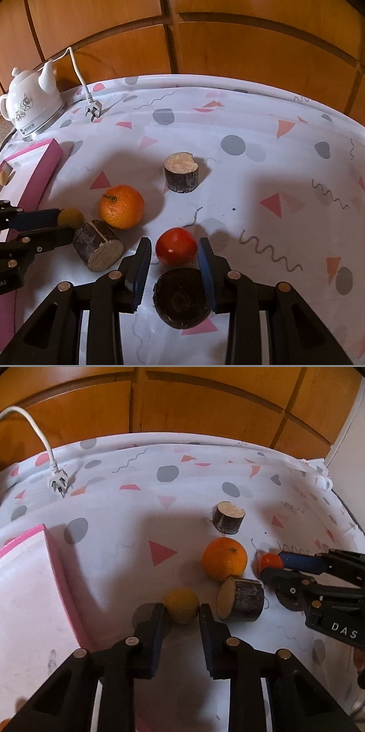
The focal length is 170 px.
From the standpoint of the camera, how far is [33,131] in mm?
288

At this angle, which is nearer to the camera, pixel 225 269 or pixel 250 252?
pixel 225 269

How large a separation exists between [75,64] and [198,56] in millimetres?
229

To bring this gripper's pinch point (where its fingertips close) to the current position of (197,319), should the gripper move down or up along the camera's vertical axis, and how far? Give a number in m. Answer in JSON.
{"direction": "down", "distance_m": 0.039}

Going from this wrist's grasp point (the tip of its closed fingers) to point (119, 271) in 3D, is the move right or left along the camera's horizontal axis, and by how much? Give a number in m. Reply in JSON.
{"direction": "left", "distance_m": 0.027}

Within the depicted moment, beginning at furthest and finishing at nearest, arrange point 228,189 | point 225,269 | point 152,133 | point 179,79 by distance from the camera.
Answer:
point 179,79
point 152,133
point 228,189
point 225,269

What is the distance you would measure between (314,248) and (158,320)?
0.500 ft

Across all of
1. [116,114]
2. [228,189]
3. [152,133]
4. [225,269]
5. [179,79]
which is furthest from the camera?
[179,79]

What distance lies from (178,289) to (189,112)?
0.661 ft

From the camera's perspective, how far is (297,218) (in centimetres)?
14.2

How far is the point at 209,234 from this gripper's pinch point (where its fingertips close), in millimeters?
32

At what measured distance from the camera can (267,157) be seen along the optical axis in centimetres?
18.9

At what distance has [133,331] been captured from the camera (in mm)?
90

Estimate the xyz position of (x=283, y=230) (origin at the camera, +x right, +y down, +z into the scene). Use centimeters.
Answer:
(9.4, 4.2, 13.7)

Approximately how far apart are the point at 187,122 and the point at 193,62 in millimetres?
165

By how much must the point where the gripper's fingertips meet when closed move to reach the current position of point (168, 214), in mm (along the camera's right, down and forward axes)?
(-7, -17, 28)

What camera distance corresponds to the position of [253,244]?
0.434ft

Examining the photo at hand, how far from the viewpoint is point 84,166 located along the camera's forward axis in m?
0.195

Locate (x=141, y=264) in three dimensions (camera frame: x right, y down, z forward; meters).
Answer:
(-0.022, 0.045, 0.085)

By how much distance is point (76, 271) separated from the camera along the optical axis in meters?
0.118

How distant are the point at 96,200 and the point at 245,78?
1.078 ft

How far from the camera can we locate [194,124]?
0.222 meters

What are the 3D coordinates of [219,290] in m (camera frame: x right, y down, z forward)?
(0.018, 0.050, 0.067)

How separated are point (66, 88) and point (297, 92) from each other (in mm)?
574

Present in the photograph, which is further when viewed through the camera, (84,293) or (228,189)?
(228,189)

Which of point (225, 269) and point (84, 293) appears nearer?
point (84, 293)

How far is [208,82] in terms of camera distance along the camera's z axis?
0.945 ft
